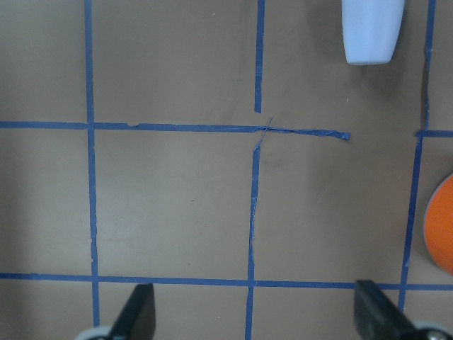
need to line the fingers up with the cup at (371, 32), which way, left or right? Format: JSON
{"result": "right"}
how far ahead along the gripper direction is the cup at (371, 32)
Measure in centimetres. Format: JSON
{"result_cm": 26.6}
